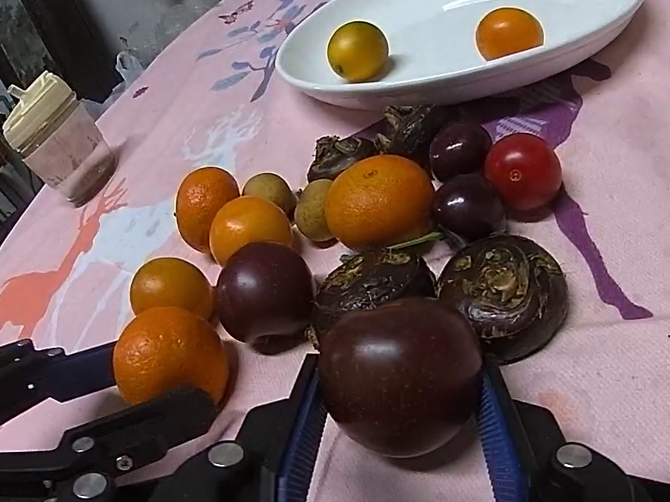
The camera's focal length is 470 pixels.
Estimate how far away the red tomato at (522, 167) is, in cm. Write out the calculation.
True span: about 2.9 cm
Endpoints: (502, 137), (547, 203)
Apparent span = sqrt((547 - 502)^2 + (203 - 137)^2) = 80 px
Depth = focal length * true span / apparent span = 470 * 2.9 / 80 = 17.0 cm
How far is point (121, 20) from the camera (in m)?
1.339
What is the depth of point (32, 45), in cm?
119.4
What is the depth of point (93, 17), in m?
1.322
